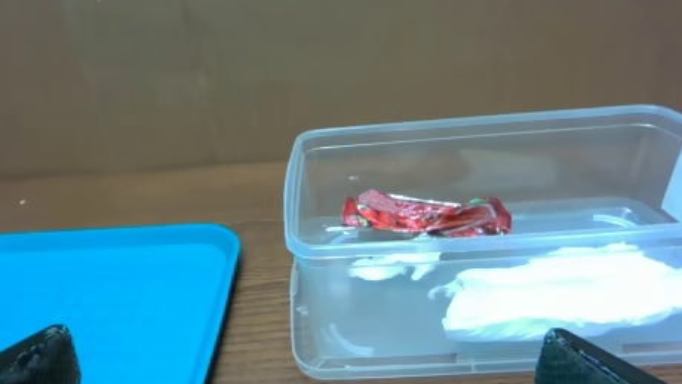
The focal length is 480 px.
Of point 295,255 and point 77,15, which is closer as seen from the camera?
point 295,255

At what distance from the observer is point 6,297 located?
40.3cm

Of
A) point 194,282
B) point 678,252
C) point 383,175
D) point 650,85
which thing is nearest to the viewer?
point 678,252

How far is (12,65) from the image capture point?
0.572 metres

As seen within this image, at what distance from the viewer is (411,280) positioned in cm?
29.1

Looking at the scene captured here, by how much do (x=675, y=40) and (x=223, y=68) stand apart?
0.531 meters

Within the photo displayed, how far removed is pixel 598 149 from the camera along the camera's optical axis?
442 millimetres

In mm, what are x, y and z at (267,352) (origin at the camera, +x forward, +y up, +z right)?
(337, -112, -52)

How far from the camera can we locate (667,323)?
32.1 centimetres

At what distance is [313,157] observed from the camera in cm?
42.3

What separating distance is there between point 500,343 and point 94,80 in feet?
1.799

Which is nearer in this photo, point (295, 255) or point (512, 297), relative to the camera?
point (295, 255)

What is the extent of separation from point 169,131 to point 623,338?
53.5 cm

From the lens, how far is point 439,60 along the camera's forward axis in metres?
0.582

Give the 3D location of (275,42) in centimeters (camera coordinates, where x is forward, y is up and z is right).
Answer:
(56.9, 18.0, -8.0)

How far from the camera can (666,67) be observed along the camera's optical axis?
0.591 metres

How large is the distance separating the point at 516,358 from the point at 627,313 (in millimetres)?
75

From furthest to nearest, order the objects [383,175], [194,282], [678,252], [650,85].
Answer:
1. [650,85]
2. [383,175]
3. [194,282]
4. [678,252]

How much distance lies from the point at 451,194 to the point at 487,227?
0.090 metres

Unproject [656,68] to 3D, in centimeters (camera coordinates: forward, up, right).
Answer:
(59.2, 14.7, 37.2)

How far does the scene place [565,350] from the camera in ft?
0.294

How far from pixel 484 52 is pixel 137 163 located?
0.472 m

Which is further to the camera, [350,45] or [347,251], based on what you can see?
[350,45]
